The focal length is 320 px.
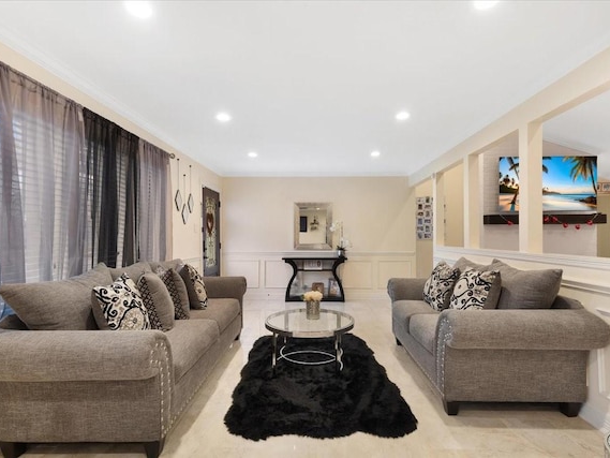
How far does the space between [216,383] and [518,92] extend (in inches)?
139

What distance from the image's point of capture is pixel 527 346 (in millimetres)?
1965

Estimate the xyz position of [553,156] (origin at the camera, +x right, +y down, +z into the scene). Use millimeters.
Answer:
(3549, -1042, 4535)

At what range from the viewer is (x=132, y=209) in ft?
9.86

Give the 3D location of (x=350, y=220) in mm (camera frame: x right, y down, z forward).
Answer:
(879, -170, 6188)

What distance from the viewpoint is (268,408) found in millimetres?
2178

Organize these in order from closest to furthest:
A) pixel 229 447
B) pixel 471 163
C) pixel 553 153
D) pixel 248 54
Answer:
pixel 229 447
pixel 248 54
pixel 471 163
pixel 553 153

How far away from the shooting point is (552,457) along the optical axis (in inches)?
67.9

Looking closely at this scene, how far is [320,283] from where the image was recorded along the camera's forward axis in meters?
5.98

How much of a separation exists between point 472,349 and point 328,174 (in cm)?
458

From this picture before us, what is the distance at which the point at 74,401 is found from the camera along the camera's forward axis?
163 cm

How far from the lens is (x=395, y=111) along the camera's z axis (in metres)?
3.14

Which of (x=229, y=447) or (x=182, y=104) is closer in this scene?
(x=229, y=447)

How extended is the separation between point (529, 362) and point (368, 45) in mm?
2283

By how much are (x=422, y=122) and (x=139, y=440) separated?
3.64 meters

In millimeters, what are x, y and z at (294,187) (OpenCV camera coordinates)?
(-214, -826, 6217)

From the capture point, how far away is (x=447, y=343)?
202 cm

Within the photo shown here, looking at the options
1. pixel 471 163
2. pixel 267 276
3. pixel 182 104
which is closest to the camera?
pixel 182 104

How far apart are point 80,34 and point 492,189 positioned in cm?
482

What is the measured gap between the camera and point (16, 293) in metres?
1.67

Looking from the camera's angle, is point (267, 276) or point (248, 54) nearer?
point (248, 54)

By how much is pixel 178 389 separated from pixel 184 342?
306 millimetres
